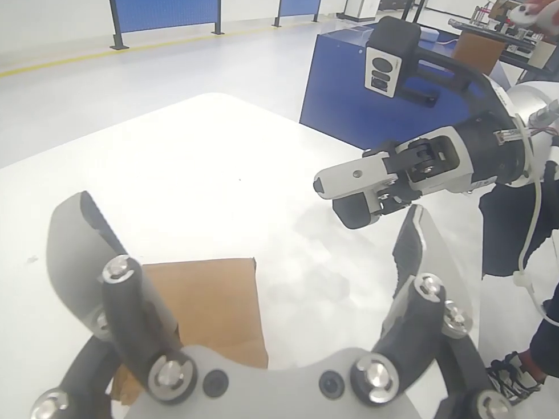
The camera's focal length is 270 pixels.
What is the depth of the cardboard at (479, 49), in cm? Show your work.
True size: about 8.7 cm
Edges: (458, 39), (498, 59)
Size in the image = sqrt((498 - 458)^2 + (59 - 39)^2) = 45 px
Distance from the camera = focal length * true size / size in the image = 270 * 8.7 / 45 = 52.2 cm
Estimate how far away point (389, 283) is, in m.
0.306
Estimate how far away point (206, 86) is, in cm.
238.1
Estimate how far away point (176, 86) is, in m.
2.313
